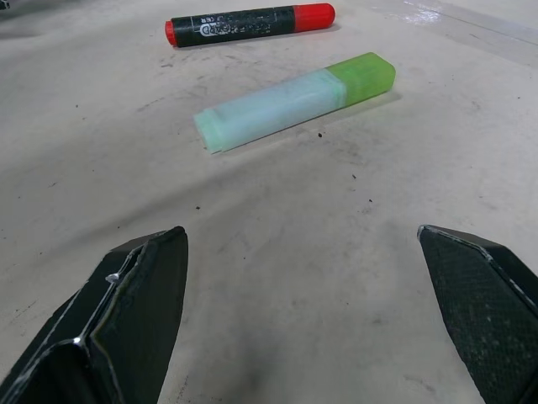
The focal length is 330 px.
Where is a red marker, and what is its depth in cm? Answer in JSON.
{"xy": [210, 29], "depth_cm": 22.9}
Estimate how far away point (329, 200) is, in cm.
13.7
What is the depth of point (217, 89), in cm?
19.7
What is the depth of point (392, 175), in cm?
14.6
